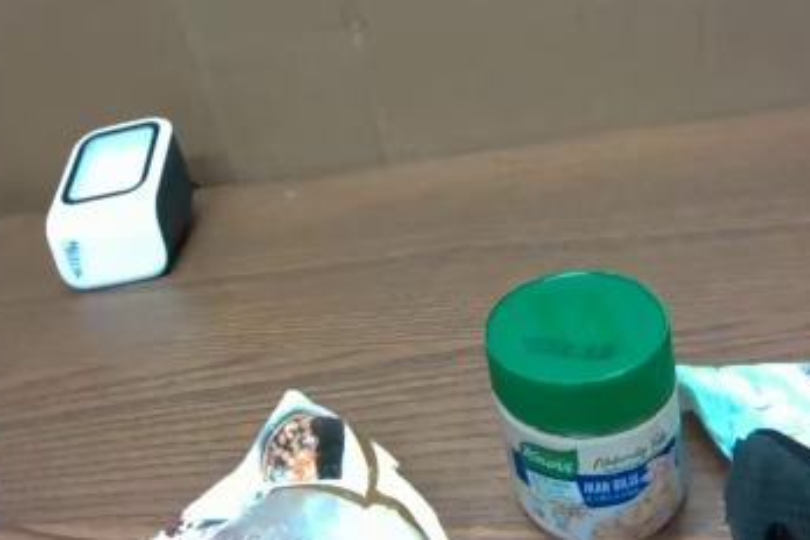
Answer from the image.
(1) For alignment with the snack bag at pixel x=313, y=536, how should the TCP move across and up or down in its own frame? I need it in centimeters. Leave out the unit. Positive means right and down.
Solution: -2.2, 16.5
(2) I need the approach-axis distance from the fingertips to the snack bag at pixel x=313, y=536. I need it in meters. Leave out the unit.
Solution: 0.130
